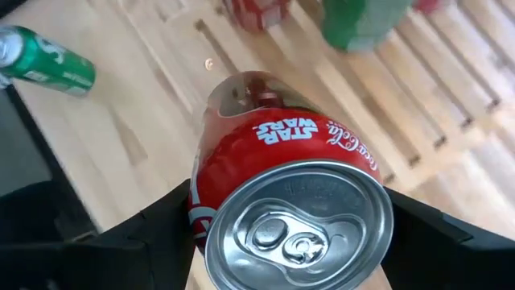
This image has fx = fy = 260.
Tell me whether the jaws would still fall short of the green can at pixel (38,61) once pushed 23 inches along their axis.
nope

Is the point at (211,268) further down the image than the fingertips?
yep

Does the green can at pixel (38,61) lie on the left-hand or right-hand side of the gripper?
left

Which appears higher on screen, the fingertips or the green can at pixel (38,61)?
the green can at pixel (38,61)

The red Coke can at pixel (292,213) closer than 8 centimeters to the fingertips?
yep

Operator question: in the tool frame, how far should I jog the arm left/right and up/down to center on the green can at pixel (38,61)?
11.8 inches left, 1.6 inches up

